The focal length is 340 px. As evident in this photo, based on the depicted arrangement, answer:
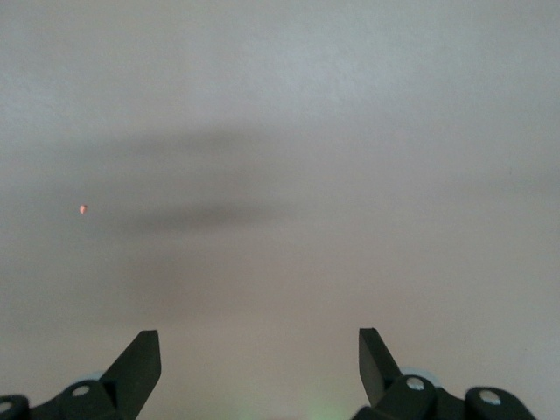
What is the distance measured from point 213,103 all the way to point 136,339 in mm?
389

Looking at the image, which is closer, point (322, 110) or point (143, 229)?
point (322, 110)

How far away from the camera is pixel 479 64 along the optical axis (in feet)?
1.52

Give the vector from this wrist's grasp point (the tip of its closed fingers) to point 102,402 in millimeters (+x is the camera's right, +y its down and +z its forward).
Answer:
(-41, -4, -66)

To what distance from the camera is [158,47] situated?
446mm

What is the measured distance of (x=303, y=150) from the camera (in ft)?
1.62

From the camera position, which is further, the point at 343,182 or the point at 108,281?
the point at 108,281

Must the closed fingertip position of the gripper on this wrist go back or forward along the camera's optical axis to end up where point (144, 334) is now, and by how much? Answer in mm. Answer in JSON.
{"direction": "back", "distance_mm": 18}

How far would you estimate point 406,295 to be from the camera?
0.57m

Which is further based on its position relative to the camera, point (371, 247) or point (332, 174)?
point (371, 247)

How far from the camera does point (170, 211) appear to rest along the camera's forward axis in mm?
517

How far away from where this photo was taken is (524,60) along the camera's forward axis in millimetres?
463

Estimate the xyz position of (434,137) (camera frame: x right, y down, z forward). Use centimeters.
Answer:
(22.3, -10.8, 49.3)

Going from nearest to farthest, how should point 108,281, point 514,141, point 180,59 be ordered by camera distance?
point 180,59 < point 514,141 < point 108,281

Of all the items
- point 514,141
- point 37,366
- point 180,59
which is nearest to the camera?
point 180,59

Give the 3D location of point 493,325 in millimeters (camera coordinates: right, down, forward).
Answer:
(378, 205, 599)

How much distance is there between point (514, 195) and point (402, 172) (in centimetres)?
18.6

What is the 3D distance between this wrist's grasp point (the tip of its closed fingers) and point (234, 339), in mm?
464

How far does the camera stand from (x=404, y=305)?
58.1 centimetres

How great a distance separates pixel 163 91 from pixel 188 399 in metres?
0.54

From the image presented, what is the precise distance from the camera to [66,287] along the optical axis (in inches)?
21.70

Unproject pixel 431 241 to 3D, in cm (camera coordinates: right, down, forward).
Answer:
(24.1, 4.9, 54.5)

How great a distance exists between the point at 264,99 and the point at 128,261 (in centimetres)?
33.2

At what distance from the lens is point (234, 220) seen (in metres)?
0.53

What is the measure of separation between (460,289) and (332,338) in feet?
0.77

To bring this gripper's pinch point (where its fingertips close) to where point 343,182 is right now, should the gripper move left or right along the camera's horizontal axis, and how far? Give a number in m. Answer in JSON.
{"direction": "right", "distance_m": 0.103}

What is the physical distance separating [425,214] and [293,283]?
238mm
